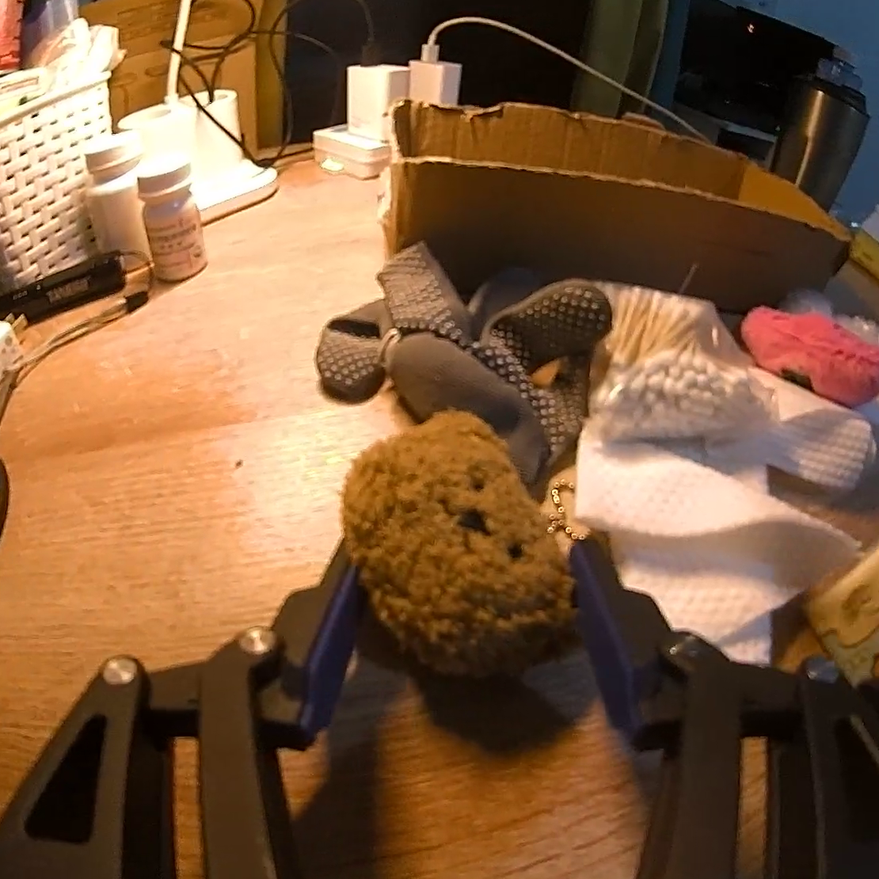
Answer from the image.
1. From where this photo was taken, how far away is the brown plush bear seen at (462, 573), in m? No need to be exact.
0.10 m.
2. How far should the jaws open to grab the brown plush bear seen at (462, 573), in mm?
43 mm.
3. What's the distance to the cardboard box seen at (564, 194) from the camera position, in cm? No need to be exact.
18 cm.
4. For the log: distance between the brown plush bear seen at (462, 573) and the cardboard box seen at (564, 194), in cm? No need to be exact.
15 cm.
